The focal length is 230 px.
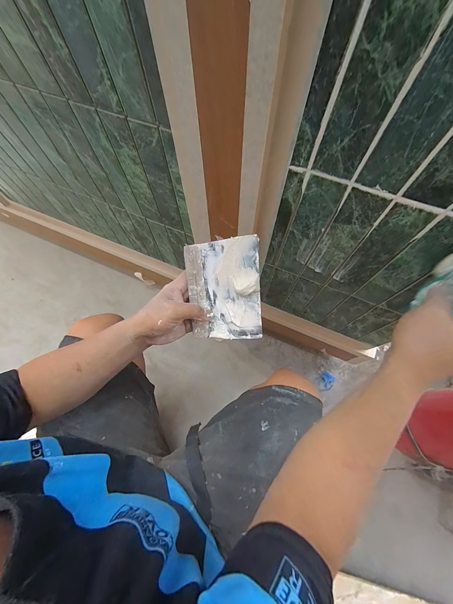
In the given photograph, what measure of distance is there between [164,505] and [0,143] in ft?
2.316

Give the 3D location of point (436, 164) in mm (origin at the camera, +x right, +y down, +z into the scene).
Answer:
(186, -121, 203)

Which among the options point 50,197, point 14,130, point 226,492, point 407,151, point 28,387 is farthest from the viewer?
point 50,197

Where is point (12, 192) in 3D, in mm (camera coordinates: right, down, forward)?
(-609, -313, 654)

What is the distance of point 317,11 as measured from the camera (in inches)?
6.30

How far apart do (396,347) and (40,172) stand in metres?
0.727

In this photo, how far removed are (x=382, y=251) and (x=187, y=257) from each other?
26.0 centimetres

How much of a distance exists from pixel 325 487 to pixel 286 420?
0.123 meters

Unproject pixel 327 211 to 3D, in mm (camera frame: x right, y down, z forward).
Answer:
(127, -113, 287)

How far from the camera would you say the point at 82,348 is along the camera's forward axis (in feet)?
1.054

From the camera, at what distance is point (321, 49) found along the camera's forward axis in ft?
0.570

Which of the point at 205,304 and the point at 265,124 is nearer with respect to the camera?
the point at 265,124

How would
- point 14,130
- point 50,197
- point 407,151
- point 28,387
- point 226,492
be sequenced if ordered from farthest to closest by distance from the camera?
point 50,197, point 14,130, point 226,492, point 28,387, point 407,151

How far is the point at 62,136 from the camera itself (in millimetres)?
368

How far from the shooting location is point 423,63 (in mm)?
160

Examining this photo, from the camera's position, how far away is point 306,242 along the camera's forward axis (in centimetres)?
34.8

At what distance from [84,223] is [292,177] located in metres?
0.591

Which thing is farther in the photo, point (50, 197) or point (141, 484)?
point (50, 197)

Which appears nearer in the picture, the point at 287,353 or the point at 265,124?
the point at 265,124

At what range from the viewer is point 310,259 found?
375mm

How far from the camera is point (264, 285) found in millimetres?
510

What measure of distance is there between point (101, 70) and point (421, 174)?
13.70 inches

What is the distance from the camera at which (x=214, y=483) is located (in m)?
0.357
